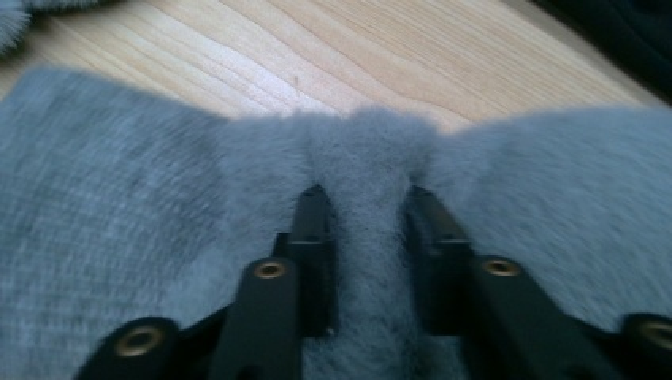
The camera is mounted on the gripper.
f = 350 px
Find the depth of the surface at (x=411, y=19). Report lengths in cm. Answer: 15.3
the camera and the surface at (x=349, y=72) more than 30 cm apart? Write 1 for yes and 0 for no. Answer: 0
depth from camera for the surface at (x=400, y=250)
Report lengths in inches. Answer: 3.6
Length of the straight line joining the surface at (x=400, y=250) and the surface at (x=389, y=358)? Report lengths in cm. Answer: 2.7
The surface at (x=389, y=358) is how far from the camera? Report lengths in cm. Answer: 8.5
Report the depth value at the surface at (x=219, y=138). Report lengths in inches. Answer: 4.5
